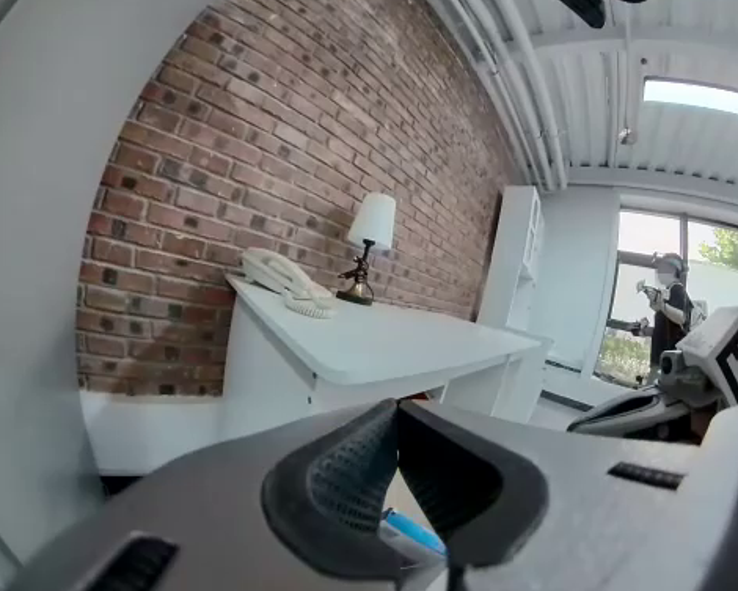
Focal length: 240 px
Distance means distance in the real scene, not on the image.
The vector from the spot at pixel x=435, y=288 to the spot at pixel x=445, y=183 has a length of 2.0 ft.
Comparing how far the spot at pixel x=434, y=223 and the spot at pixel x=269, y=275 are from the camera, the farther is the spot at pixel x=434, y=223.
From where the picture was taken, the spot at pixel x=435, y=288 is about 4.4 ft away.
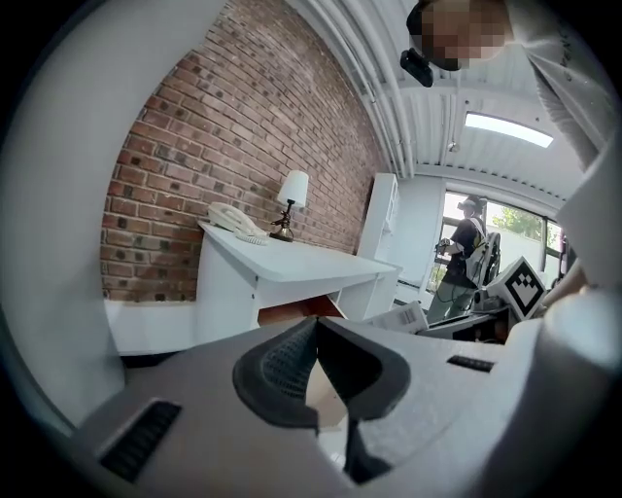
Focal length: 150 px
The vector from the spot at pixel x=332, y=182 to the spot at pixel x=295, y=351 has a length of 4.2 ft.
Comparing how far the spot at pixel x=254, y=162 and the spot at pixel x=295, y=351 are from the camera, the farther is the spot at pixel x=254, y=162.
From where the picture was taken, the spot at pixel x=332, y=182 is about 3.9 ft away.
